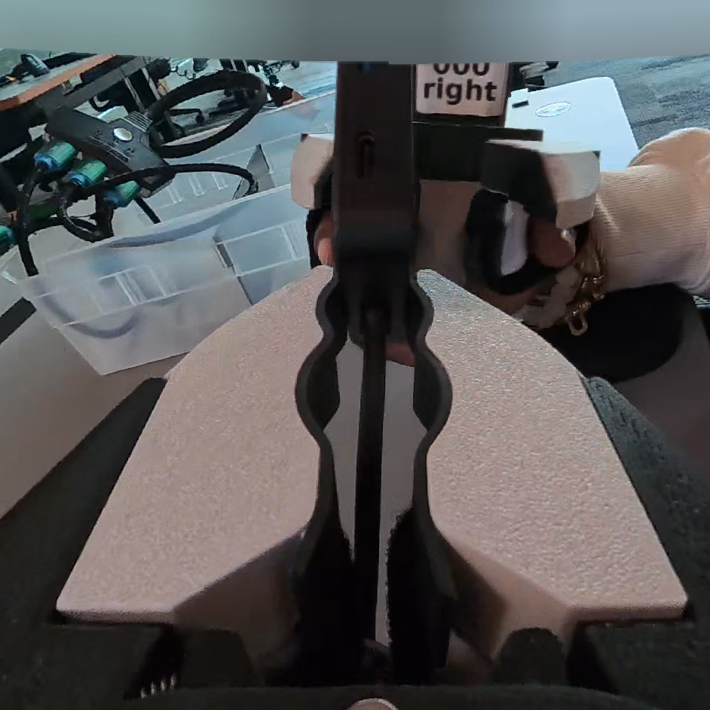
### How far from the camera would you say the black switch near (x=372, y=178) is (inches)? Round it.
About 4 inches

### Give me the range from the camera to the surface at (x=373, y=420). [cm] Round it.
About 13 centimeters

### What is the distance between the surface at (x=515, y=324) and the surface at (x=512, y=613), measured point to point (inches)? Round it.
About 2 inches

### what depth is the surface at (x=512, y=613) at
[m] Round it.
About 0.07 meters

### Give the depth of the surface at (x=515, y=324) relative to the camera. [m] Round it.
About 0.11 meters

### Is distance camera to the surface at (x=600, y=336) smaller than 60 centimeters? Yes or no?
Yes

